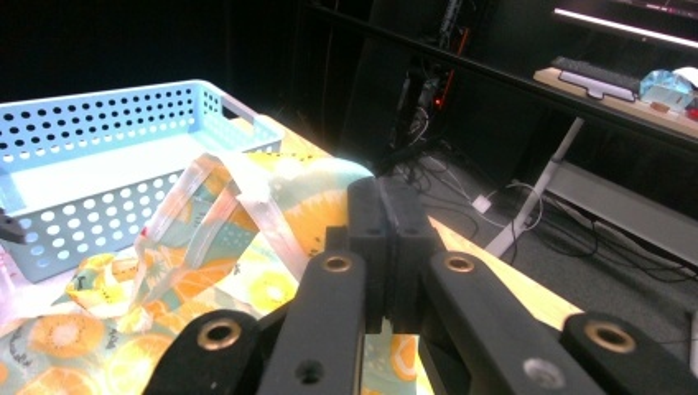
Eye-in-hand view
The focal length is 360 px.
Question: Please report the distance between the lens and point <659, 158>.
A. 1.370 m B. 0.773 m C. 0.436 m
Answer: A

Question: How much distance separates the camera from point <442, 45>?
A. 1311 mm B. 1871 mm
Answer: B

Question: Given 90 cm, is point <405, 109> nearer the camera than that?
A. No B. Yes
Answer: A

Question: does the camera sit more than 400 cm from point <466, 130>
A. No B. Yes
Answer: A

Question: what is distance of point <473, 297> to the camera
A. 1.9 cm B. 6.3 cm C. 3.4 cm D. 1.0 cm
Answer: B

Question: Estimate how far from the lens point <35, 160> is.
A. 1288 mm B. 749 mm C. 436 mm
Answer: C

